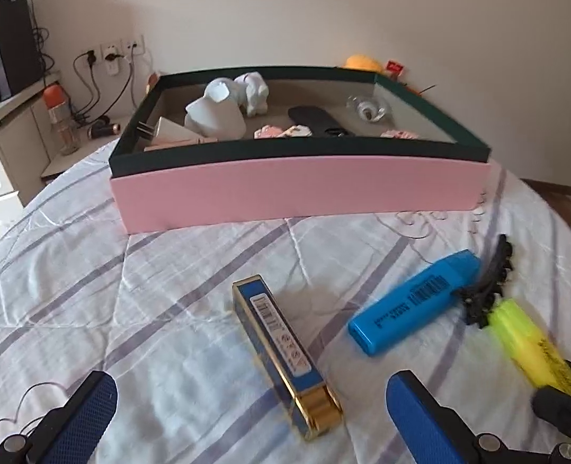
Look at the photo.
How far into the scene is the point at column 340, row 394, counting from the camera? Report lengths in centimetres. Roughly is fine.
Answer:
About 13 centimetres.
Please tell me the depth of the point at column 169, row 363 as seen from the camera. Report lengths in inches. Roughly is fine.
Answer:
About 5 inches.
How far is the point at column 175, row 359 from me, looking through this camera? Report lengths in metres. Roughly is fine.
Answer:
About 0.14 metres.
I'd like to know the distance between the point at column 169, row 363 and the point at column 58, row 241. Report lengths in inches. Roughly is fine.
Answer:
About 5 inches.
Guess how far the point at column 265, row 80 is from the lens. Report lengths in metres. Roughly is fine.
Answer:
About 0.38 metres.
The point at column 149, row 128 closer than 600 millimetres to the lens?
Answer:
Yes.
